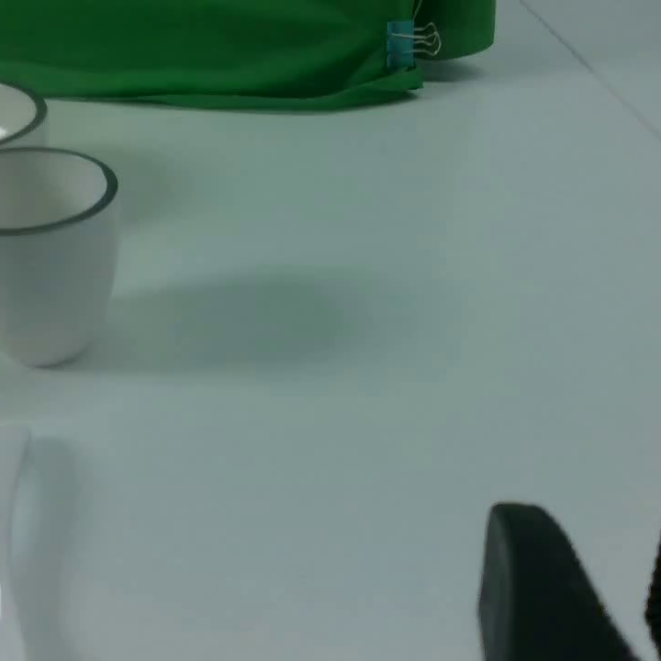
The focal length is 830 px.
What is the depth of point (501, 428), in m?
0.35
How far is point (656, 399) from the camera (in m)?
0.37
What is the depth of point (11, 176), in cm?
36.9
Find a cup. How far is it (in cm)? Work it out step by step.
Pixel: (16, 205)
Edges: (3, 150), (73, 356)
Span in pixels = √((73 − 3)² + (356 − 150)²) = 218 px
Real span ≈ 9.5 cm
Distance = focal length × real span / span in pixels = 830 × 9.5 / 218 = 36.2 cm
